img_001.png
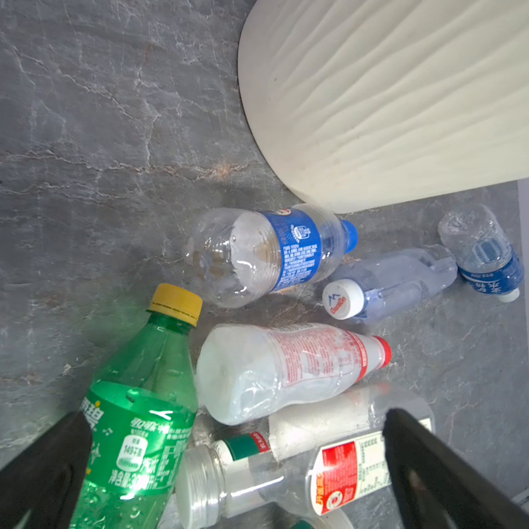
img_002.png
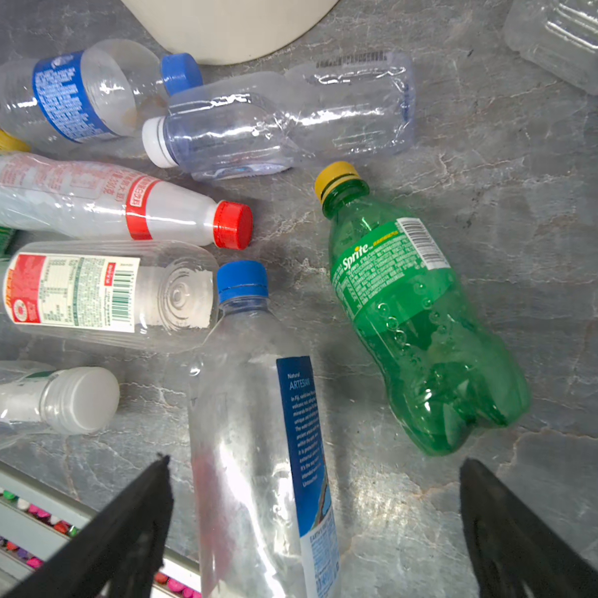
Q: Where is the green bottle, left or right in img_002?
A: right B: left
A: A
